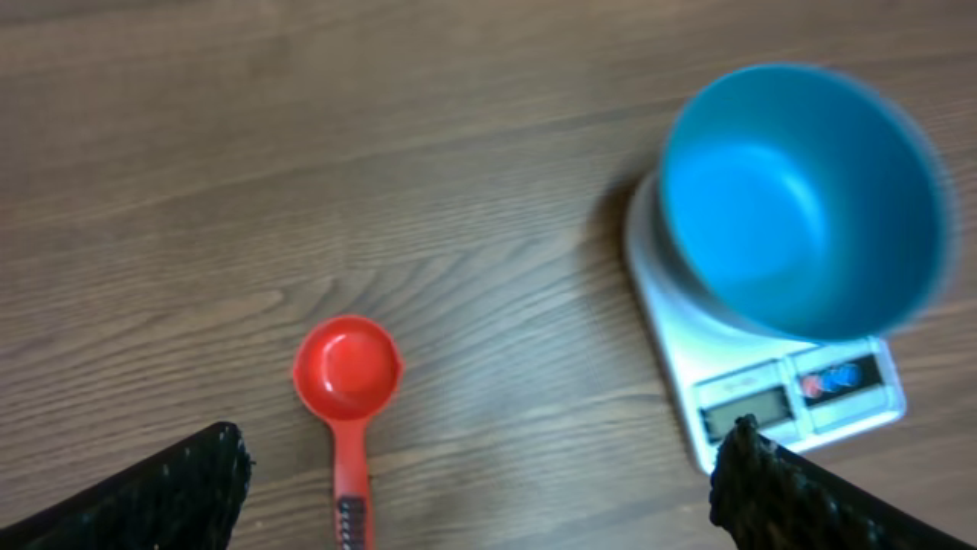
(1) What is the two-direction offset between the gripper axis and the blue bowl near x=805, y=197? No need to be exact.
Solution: 9 inches right, 1 inch down.
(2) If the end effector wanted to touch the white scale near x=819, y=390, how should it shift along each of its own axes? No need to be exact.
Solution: 9 inches right, 6 inches down, 8 inches forward.
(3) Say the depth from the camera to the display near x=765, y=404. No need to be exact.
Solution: 13 inches.
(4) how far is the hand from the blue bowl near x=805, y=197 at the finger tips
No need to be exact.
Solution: 13 inches.
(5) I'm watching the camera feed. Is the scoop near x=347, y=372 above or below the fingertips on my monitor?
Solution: In the frame, the scoop near x=347, y=372 is above the fingertips.
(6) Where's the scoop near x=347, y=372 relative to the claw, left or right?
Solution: Left.
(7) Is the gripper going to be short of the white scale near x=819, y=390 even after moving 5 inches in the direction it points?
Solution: Yes.
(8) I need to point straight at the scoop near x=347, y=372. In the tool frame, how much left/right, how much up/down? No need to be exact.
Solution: To line the gripper up with the scoop near x=347, y=372 in its own frame, it should move 4 inches left and 5 inches down.
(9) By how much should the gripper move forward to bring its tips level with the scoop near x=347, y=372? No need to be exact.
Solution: 7 inches.
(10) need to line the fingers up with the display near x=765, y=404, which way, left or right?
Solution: Right.
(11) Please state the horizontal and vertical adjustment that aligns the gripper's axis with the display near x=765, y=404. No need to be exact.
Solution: It's 7 inches right and 6 inches down in the gripper's frame.
